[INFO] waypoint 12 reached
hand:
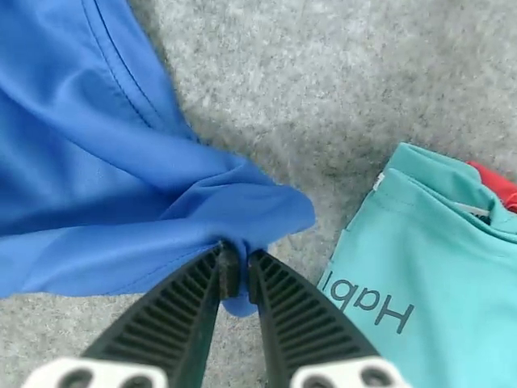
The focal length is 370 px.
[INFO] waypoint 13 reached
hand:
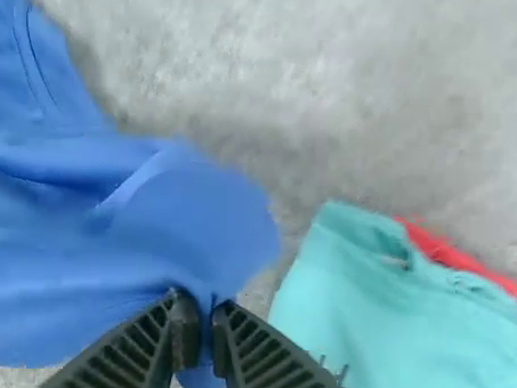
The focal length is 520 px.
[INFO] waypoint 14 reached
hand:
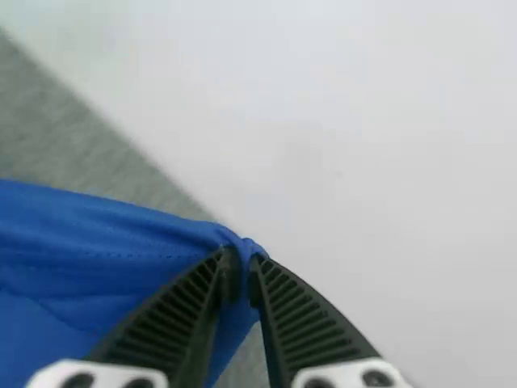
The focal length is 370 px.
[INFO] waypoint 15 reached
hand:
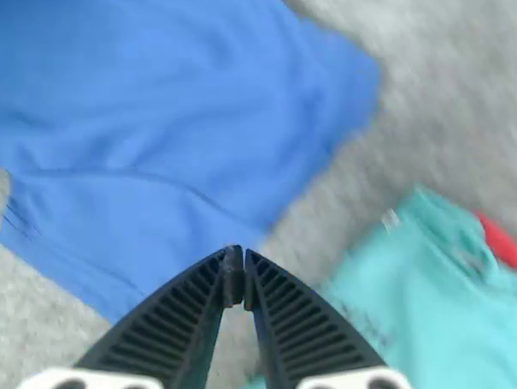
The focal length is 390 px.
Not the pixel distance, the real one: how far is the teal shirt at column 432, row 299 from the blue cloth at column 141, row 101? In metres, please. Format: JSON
{"value_m": 0.203}
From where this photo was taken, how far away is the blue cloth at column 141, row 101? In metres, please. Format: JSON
{"value_m": 0.221}
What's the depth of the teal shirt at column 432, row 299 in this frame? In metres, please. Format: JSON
{"value_m": 0.227}
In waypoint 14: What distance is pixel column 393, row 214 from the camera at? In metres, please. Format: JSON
{"value_m": 0.352}
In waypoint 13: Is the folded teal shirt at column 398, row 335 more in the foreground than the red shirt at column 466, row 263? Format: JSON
{"value": true}
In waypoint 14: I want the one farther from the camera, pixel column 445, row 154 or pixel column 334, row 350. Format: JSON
{"value": "pixel column 445, row 154"}
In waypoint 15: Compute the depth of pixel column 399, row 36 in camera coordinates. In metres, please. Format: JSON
{"value_m": 0.228}
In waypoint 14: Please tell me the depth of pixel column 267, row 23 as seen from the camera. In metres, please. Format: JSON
{"value_m": 0.364}
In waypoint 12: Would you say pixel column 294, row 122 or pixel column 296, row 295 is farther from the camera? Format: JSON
{"value": "pixel column 294, row 122"}
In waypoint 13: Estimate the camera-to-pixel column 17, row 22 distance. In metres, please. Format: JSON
{"value_m": 0.266}
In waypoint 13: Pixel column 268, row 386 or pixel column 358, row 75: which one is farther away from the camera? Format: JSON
{"value": "pixel column 358, row 75"}
